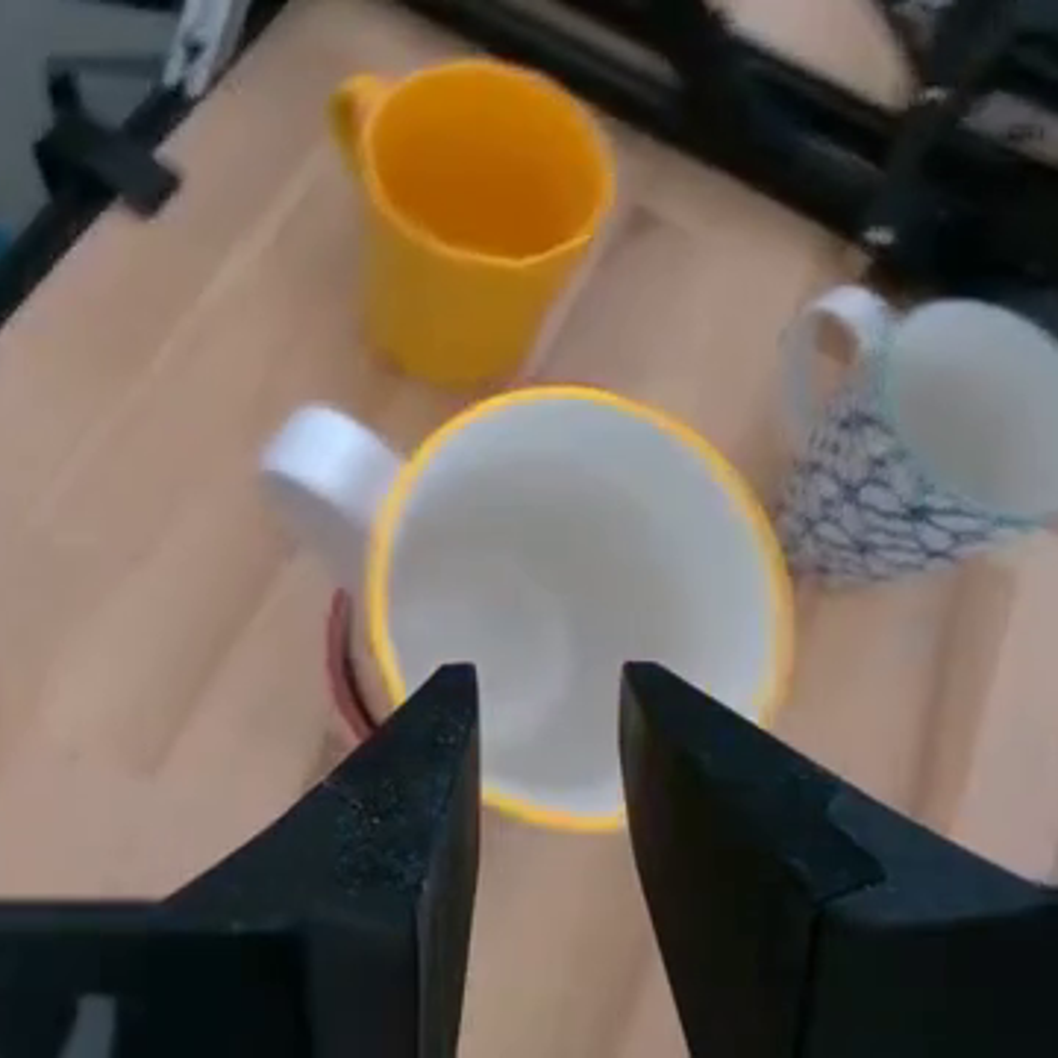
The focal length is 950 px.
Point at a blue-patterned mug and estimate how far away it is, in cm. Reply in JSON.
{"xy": [962, 436], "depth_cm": 33.9}
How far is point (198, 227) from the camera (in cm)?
41.4
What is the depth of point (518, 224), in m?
0.37
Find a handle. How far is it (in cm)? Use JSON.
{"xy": [850, 307], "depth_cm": 33.5}
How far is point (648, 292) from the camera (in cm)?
44.5
